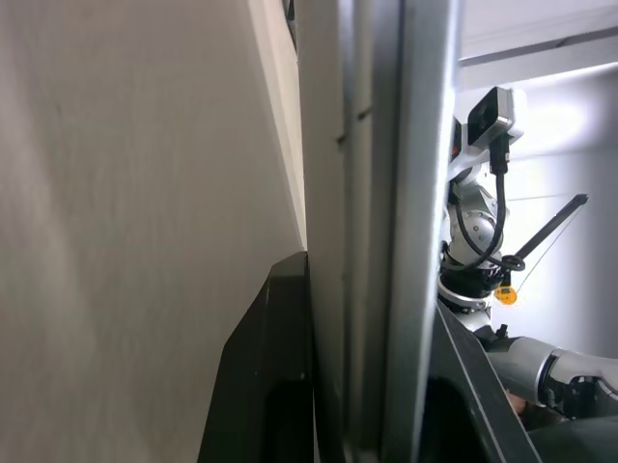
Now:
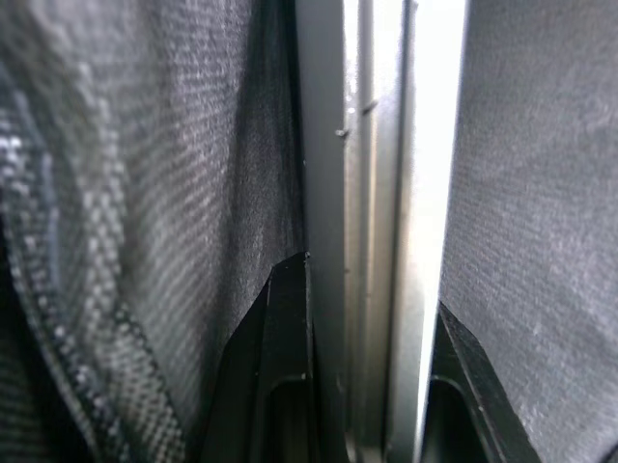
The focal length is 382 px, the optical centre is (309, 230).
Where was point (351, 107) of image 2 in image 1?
moved
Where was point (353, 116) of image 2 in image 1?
moved
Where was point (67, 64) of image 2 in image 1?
out of view
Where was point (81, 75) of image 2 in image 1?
out of view
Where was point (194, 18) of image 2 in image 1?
out of view
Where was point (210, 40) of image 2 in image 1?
out of view
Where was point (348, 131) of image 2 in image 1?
moved
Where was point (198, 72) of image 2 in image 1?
out of view
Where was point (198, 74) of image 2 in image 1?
out of view
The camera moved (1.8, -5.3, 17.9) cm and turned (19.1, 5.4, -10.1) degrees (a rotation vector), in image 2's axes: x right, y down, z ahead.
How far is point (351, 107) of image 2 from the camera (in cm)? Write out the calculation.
Same point in image 1: it moved, so can't triangulate
Depth ≈ 5.6 cm
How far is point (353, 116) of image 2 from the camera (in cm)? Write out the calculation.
Same point in image 1: it moved, so can't triangulate
Depth ≈ 5.6 cm
